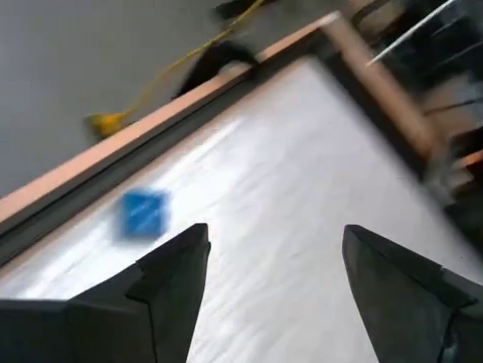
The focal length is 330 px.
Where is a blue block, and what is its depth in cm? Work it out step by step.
Pixel: (142, 202)
Endpoints: (144, 190), (144, 236)
Span in the image = 236 - 190 = 46 px
Physical span: about 3.6 cm
Depth = focal length * physical span / span in the image = 330 * 3.6 / 46 = 25.8 cm
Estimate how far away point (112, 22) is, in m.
1.412
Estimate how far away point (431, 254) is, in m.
0.473
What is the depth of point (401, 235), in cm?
45.0
